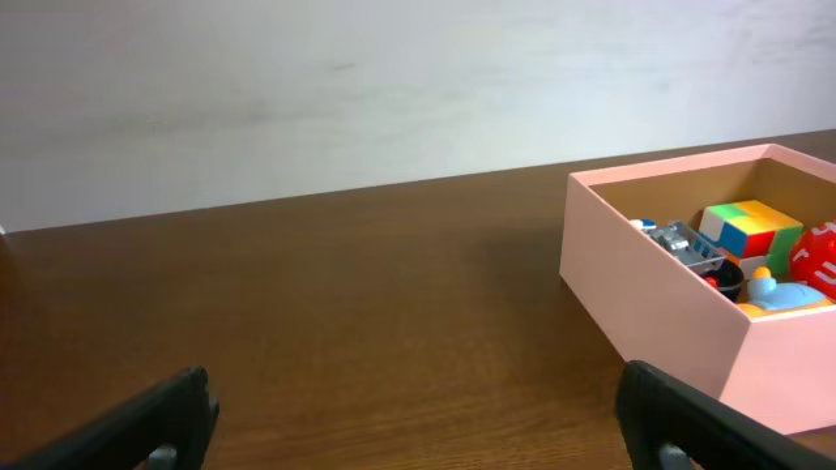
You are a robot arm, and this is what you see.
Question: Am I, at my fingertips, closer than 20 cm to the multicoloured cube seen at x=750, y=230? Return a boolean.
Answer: False

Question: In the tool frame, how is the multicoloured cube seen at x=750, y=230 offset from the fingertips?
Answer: Right 27.5 cm, down 7.7 cm, forward 24.5 cm

